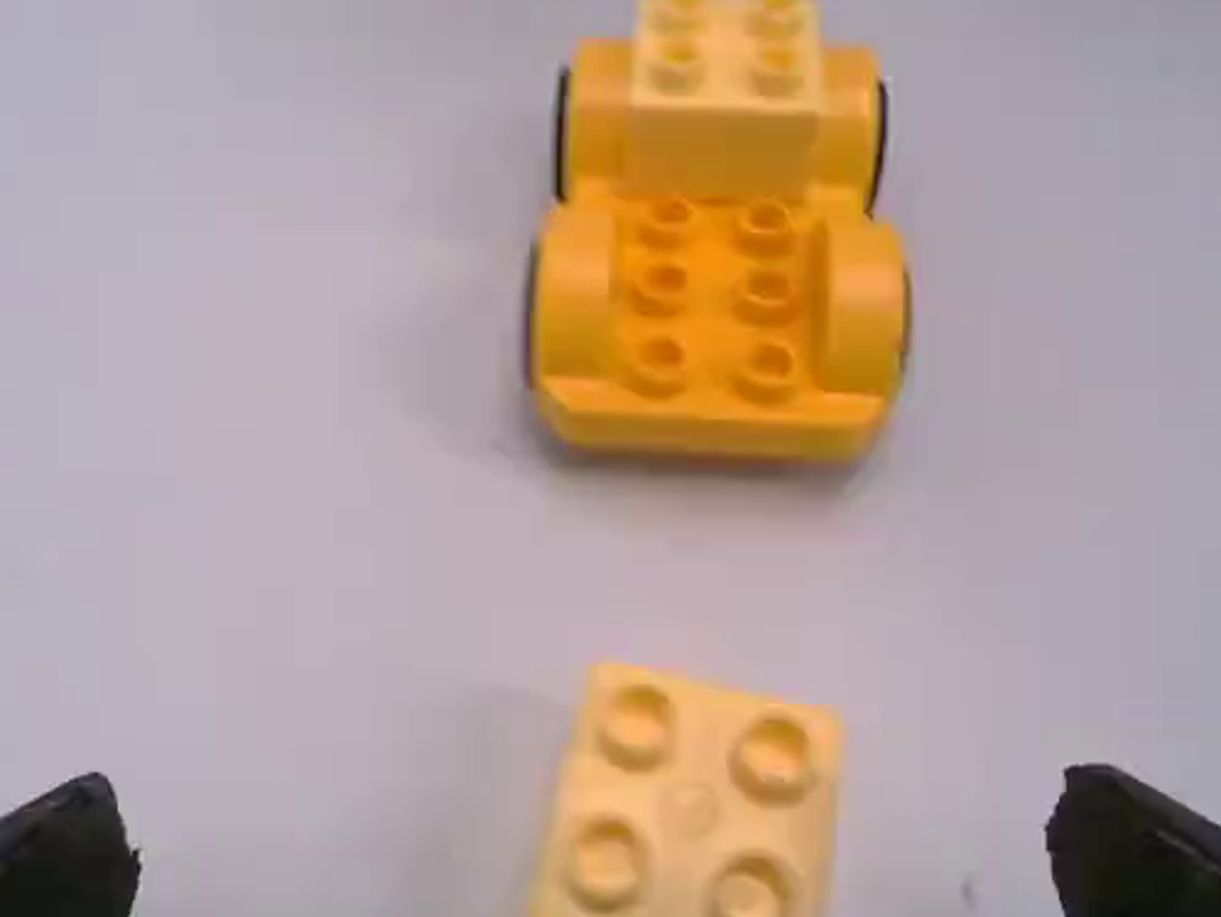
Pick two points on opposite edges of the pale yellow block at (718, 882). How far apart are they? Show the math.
Physical size: about 3.0 cm
Endpoints: (541, 856), (825, 898)
Size in pixels = sqrt((825 - 541)^2 + (898 - 856)^2) = 287 px
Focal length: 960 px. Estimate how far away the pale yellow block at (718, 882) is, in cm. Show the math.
Distance from the camera = focal length * physical size / size in pixels = 960 * 3.0 / 287 = 10.0 cm
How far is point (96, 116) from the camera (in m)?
0.219
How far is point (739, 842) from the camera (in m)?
0.102
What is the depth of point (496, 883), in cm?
12.6
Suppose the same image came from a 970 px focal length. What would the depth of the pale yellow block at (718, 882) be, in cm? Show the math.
Distance from the camera = focal length * physical size / size in pixels = 970 * 3.0 / 287 = 10.1 cm
